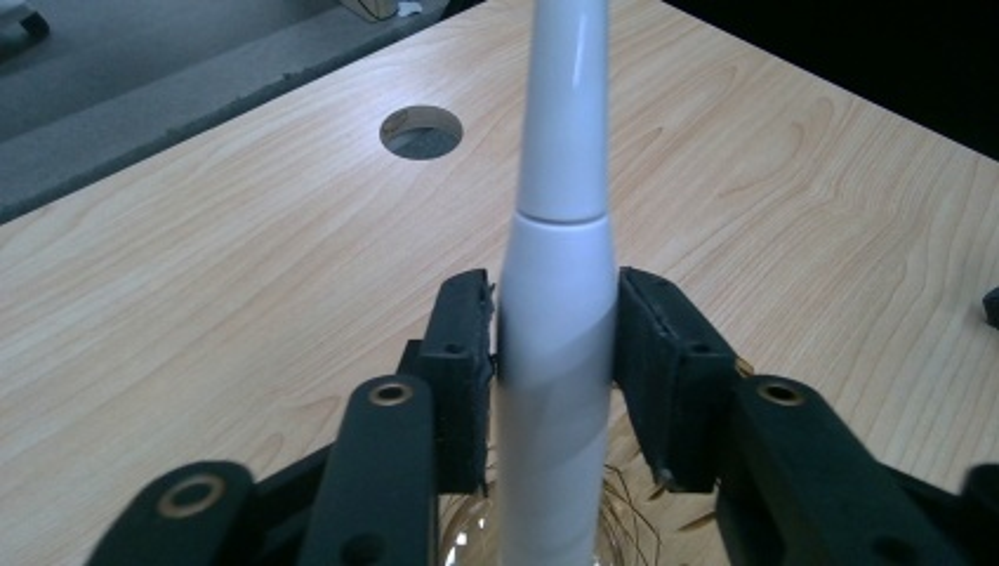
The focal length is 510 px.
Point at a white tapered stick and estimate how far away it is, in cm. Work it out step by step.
Location: (559, 270)
Opposite edges: (500, 281), (616, 284)
Size in pixels = √((616 − 500)² + (284 − 281)²) = 116 px
Real size ≈ 1.9 cm
Distance from the camera = focal length × real size ÷ size in pixels = 510 × 1.9 ÷ 116 = 8.4 cm
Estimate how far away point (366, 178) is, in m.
0.282
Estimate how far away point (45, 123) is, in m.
1.161
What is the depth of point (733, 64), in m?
0.363
